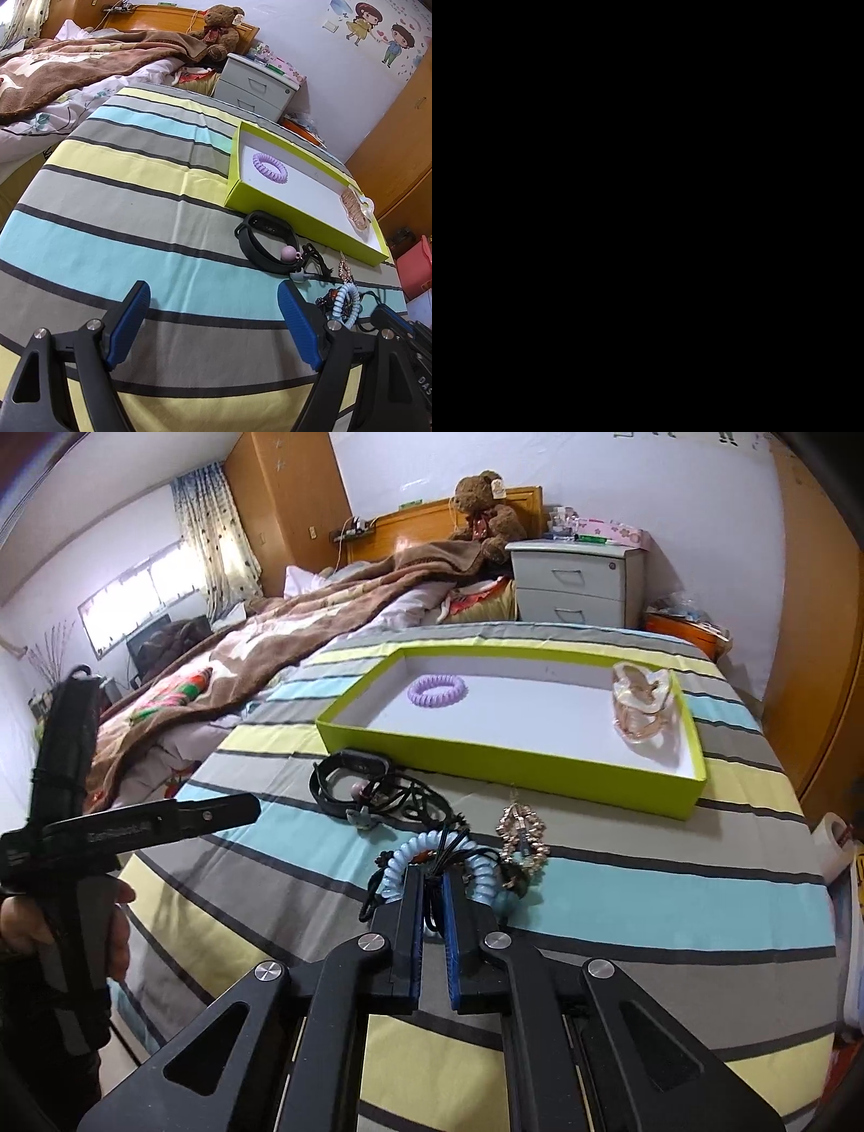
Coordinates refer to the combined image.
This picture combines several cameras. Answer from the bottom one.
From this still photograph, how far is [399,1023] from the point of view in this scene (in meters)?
0.12

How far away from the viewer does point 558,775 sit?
183 millimetres

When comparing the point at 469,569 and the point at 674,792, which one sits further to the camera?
the point at 469,569

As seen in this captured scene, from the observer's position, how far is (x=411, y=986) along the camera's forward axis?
0.07 meters

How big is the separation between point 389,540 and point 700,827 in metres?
2.16

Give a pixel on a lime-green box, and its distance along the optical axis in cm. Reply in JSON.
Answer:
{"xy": [485, 760], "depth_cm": 19.9}

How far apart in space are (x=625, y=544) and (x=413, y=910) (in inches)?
52.80

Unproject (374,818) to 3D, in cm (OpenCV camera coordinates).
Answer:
(-3.4, 1.5, 20.2)

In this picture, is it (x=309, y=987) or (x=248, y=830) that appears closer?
(x=309, y=987)

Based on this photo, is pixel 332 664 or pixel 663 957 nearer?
pixel 663 957

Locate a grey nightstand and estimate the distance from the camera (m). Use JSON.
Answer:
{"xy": [577, 582], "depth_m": 0.800}

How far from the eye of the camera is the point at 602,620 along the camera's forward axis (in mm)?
837

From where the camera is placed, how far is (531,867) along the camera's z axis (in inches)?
6.45

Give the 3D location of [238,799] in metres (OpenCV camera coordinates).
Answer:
(-0.110, 0.003, 0.168)

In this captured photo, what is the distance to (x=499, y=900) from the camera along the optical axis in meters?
0.14

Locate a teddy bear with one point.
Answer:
[485, 506]

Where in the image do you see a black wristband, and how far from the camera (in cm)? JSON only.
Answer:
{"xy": [345, 776], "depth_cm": 24.9}

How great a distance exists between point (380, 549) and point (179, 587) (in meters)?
1.69

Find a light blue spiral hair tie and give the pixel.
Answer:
(432, 844)

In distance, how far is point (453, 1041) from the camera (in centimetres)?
11.2

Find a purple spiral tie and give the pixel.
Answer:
(437,689)

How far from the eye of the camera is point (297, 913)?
6.74 inches

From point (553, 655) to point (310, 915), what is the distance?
28.6 centimetres
